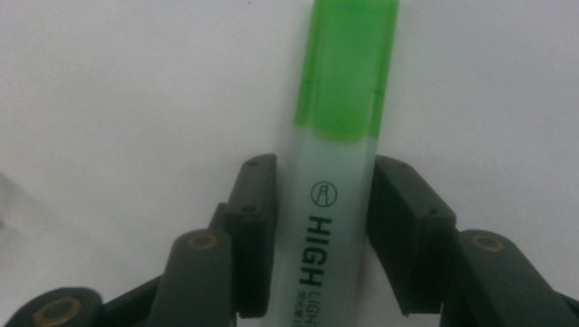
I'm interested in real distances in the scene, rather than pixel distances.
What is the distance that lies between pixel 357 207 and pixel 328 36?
0.047 metres

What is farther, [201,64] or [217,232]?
[201,64]

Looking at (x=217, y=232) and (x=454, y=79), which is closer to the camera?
(x=217, y=232)

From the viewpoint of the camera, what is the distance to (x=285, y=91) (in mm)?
110

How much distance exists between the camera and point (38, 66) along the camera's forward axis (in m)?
0.112

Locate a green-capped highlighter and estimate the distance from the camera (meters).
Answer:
(334, 199), 0.081 meters

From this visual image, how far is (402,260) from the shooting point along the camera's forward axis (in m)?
0.072

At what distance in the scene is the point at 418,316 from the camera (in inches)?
4.36

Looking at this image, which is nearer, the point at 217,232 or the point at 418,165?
the point at 217,232

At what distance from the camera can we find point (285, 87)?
11.0 cm

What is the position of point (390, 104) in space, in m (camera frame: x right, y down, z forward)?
(0.031, -0.018, 0.109)

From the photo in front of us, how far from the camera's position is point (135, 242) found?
113 millimetres

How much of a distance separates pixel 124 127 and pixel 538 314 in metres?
0.112

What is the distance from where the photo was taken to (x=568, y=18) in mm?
107

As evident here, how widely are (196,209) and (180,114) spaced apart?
30 millimetres

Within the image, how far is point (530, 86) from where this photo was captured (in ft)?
0.353

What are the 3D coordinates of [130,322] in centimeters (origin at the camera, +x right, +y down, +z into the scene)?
(-2.7, 2.8, 6.2)

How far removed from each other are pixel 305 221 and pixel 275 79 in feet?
0.162
